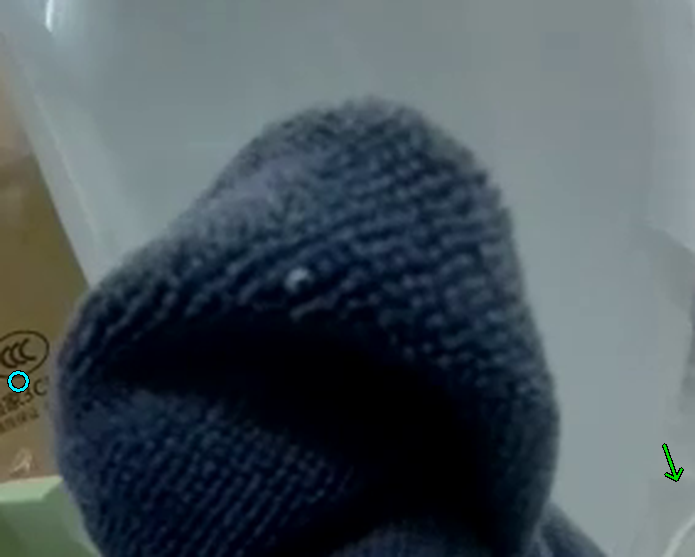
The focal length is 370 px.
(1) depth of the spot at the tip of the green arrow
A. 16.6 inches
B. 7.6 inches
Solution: B
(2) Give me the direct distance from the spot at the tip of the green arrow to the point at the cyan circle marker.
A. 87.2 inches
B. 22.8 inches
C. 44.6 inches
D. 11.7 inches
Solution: B
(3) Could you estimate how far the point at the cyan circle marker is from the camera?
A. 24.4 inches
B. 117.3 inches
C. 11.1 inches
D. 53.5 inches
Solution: C
